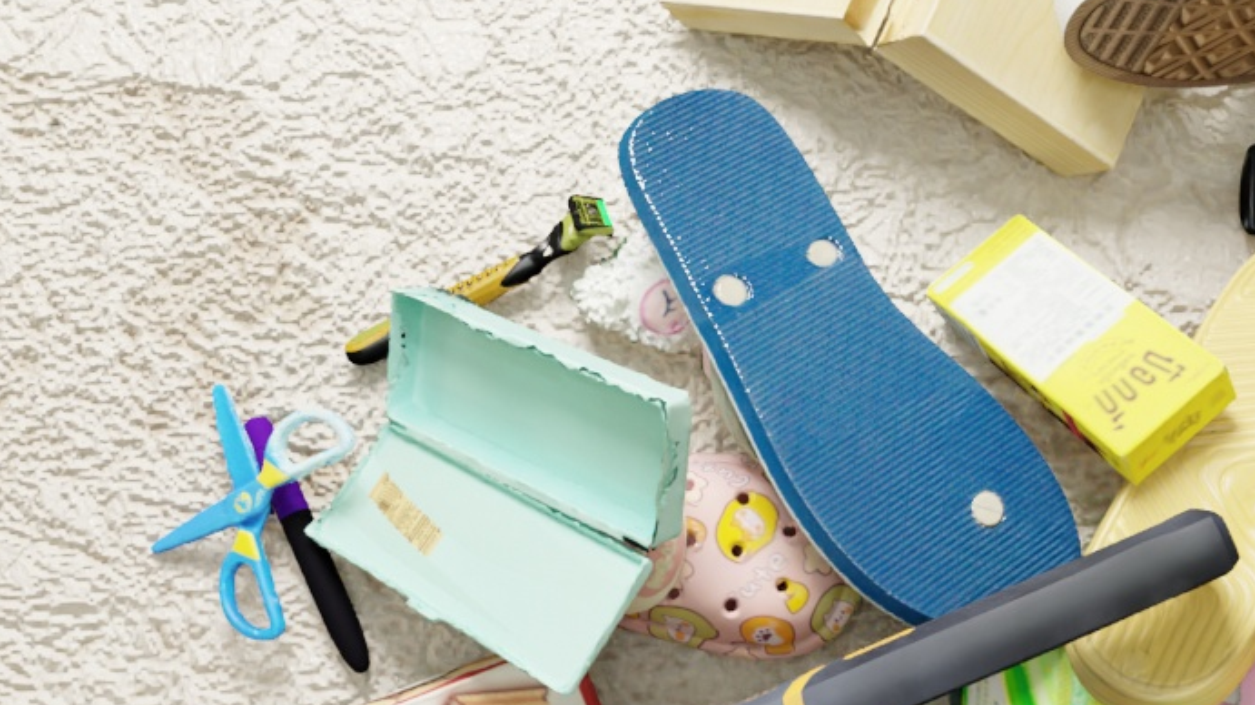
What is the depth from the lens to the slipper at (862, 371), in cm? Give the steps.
Opposite edges: (632, 120), (1002, 588)
Actual size across the line of sight ≈ 27.0 cm
Apparent size = √((1002 - 632)² + (588 - 120)²) = 597 px
Focal length ≈ 1670 px
Distance from the camera = focal length · actual size / apparent size = 1670 · 27.0 / 597 = 75.5 cm
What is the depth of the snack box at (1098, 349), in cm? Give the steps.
Opposite edges: (973, 249), (1189, 440)
Actual size across the line of sight ≈ 13.0 cm
Apparent size = √((1189 - 973)² + (440 - 249)²) = 288 px
Distance from the camera = focal length · actual size / apparent size = 1670 · 13.0 / 288 = 75.4 cm
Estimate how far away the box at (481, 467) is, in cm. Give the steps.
Opposite edges: (385, 410), (681, 529)
Actual size across the line of sight ≈ 14.0 cm
Apparent size = √((681 - 385)² + (529 - 410)²) = 319 px
Distance from the camera = focal length · actual size / apparent size = 1670 · 14.0 / 319 = 73.3 cm
